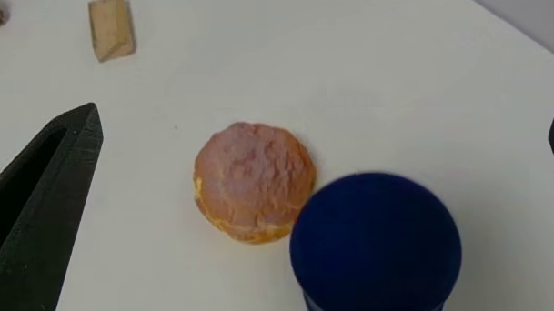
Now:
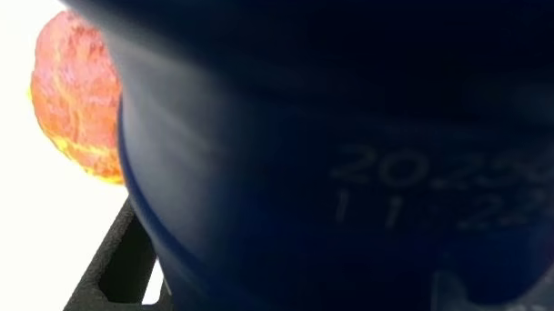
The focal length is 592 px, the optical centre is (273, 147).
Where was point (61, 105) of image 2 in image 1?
[224, 205]
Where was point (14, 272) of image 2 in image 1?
[196, 305]
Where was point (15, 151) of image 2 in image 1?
[179, 224]
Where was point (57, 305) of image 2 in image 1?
out of view
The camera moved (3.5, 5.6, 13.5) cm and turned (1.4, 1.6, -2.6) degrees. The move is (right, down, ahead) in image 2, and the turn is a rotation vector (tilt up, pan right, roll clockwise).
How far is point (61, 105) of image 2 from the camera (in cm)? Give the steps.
Match in image 1: (224, 205)
Lens distortion: small
Without the rotation = (224, 205) rotated by (-1.4, -1.6, 2.6) degrees = (204, 217)
Disparity in x = 204 - 61 = 143 px
Pixels from centre = 204 - 273 = -69 px
Depth = (focal length * move right - pixels from centre * move ahead) / disparity = (592 * 3.5 - (-69) * 13.5) / 143 = (2072 - (-931.5)) / 143 = 3003.5 / 143 = 21.0 cm
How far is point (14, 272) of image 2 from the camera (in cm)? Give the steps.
Match in image 1: (196, 305)
Lens distortion: small
Without the rotation = (196, 305) rotated by (-1.4, -1.6, 2.6) degrees = (171, 317)
Disparity in x = 171 - 14 = 157 px
Pixels from centre = 171 - 273 = -102 px
Depth = (focal length * move right - pixels from centre * move ahead) / disparity = (592 * 3.5 - (-102) * 13.5) / 157 = (2072 - (-1377)) / 157 = 3449 / 157 = 22.0 cm
